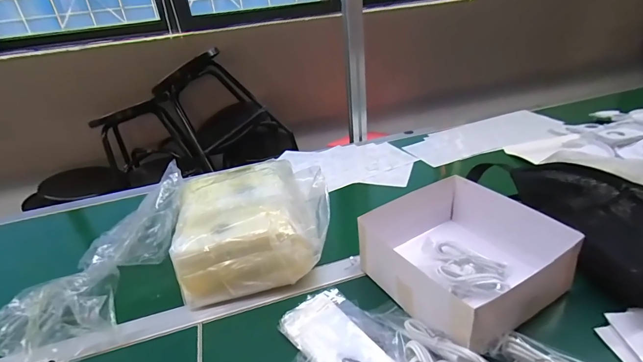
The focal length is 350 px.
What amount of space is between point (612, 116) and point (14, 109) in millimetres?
2631

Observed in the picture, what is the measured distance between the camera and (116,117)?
4.499 feet

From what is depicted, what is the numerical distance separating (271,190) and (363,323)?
0.766 feet

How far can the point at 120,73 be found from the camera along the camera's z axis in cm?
214.9

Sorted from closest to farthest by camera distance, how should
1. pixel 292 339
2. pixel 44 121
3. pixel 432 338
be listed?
pixel 432 338 → pixel 292 339 → pixel 44 121

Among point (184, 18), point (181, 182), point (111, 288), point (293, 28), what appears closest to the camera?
point (111, 288)

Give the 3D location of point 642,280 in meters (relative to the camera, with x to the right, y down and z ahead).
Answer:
(0.370, 0.114, 0.407)

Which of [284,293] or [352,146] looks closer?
[284,293]

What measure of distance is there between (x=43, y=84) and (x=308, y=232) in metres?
2.195

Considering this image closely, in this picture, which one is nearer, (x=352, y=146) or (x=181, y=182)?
(x=181, y=182)

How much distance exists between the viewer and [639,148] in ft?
2.180

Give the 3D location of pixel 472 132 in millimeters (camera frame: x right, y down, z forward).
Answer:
(384, -123, 897)

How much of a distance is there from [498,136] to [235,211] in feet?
2.299

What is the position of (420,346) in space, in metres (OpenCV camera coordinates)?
(0.108, 0.181, 0.387)

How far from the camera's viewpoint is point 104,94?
2159mm

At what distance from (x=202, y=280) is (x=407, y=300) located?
0.909 ft

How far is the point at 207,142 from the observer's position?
161.8 cm

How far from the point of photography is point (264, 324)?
465 mm

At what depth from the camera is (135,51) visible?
215.7 centimetres

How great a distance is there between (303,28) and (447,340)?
1.614 meters

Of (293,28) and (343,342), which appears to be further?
(293,28)

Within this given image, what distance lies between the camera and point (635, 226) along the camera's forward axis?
0.464 m

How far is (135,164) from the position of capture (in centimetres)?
157.4
